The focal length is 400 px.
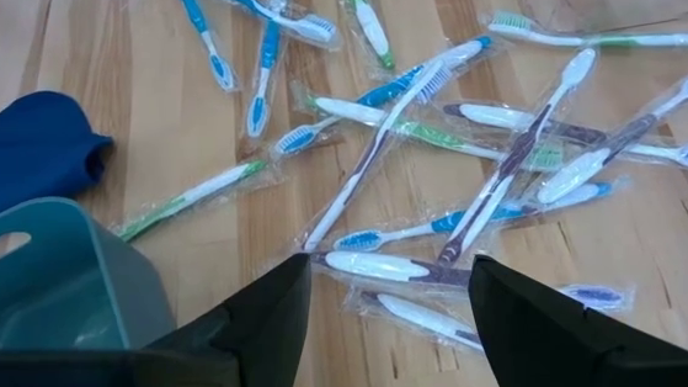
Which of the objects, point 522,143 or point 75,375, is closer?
point 75,375

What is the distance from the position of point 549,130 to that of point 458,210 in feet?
0.254

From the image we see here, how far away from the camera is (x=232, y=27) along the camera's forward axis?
1.151 feet

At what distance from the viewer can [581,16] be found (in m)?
0.310

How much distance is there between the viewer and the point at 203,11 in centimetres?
36.2

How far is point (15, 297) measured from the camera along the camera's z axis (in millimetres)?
264

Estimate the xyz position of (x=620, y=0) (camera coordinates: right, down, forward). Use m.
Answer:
(0.219, -0.152, 0.310)

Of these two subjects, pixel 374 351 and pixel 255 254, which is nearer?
pixel 374 351

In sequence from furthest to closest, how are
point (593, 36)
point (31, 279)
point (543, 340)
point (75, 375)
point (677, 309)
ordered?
1. point (593, 36)
2. point (31, 279)
3. point (677, 309)
4. point (543, 340)
5. point (75, 375)

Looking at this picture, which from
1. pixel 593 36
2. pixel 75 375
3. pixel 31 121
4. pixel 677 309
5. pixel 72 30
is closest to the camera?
pixel 75 375

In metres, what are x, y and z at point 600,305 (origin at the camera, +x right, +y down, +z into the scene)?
(0.148, 0.064, 0.224)

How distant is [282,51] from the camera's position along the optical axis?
1.098 feet

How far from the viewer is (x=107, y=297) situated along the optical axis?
0.273 metres

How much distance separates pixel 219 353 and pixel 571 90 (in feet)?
0.910

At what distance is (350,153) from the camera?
29.2 cm

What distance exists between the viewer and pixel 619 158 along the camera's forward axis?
0.855ft

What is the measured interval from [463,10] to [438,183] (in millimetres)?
156

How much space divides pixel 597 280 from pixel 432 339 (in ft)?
0.353

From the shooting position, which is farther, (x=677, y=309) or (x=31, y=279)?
(x=31, y=279)

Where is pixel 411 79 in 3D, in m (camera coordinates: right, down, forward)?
(0.050, -0.083, 0.293)

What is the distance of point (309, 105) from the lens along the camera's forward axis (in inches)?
12.12

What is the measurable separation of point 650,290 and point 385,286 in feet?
0.522

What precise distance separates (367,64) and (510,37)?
113mm
